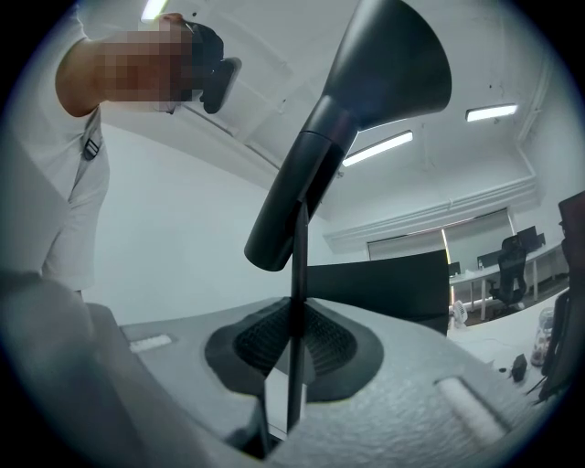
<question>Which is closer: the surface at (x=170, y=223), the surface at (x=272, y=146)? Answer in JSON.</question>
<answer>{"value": "surface at (x=170, y=223)"}</answer>
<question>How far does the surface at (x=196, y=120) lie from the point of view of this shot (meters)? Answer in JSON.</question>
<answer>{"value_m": 1.58}</answer>
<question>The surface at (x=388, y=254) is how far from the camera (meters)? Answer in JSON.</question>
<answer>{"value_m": 2.88}</answer>
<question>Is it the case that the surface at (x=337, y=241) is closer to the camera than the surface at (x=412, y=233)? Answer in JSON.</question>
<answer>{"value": false}</answer>
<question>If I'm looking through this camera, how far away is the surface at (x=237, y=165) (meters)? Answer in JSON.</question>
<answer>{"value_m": 2.15}</answer>
